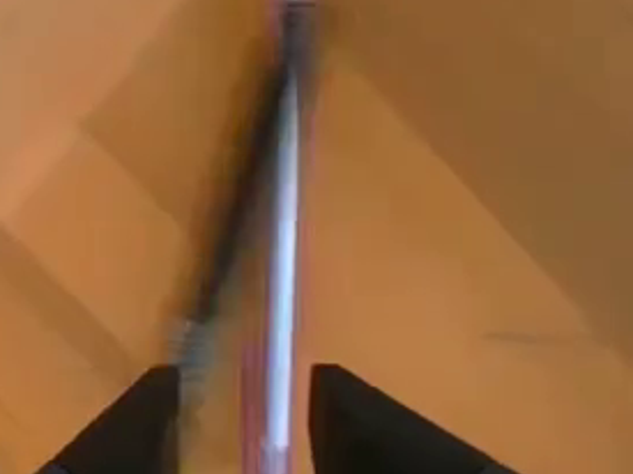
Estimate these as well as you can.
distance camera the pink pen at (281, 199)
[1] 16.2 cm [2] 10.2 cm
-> 1
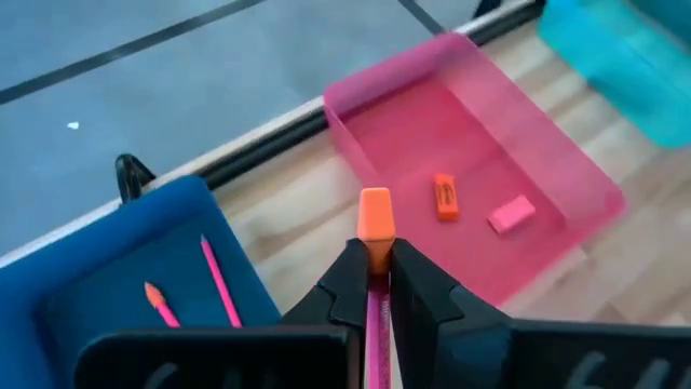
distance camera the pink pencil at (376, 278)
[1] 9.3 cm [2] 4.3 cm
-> 1
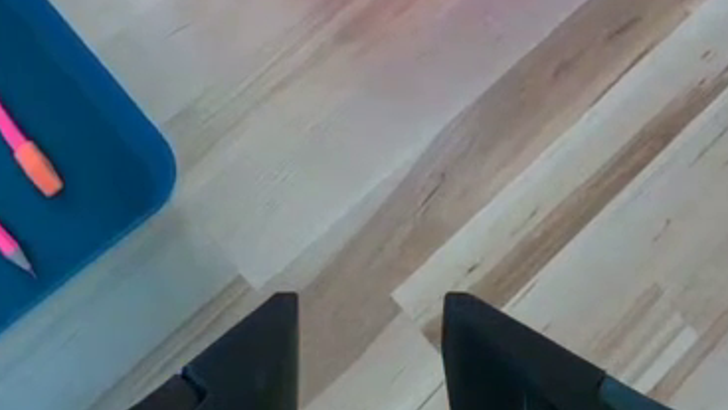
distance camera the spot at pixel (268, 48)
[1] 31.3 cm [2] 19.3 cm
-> 1
